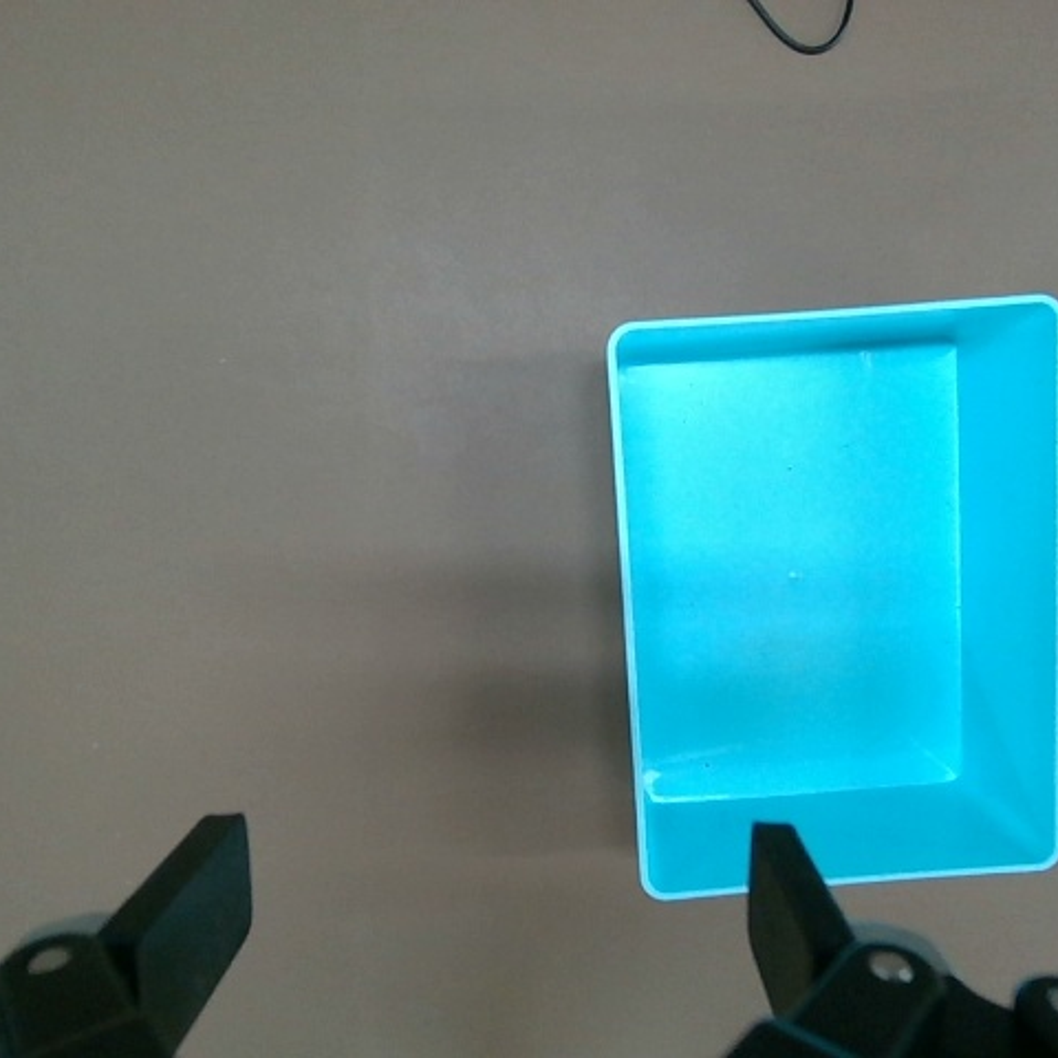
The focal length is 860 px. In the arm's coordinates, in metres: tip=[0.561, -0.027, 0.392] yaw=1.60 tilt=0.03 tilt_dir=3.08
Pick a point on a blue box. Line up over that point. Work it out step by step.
Blue box: at (845, 479)
Going straight down, the gripper lands at: (539, 569)
Error right in the picture ≈ 0.198 m
Error up in the picture ≈ 0.057 m
Picture right, in the arm's axes = (cos(yaw), sin(yaw)) = (cos(1.60), sin(1.60)) = (-0.029, 1.000)
Picture up, in the arm's axes = (-sin(yaw), cos(yaw)) = (-1.000, -0.029)
Move = error right · picture right + error up · picture up = 0.198 · (-0.029, 1.000) + 0.057 · (-1.000, -0.029) = (-0.063, 0.196) m
New position = tip + move = (0.561, -0.027) + (-0.063, 0.196) = (0.498, 0.169) m
Length of the move = √((-0.063)² + 0.196²) = 0.206 m
Lined up before moving (within 0.02 m)? 0.206 ≥ 0.02, so no
